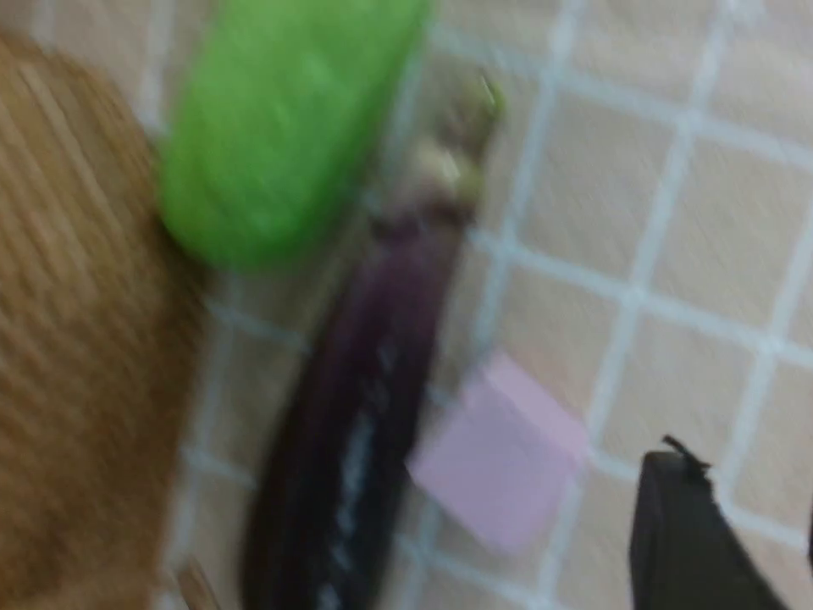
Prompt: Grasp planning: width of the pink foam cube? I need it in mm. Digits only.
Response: 38

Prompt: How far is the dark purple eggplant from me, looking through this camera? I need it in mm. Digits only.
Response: 196

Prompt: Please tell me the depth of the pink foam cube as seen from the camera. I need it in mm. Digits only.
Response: 197

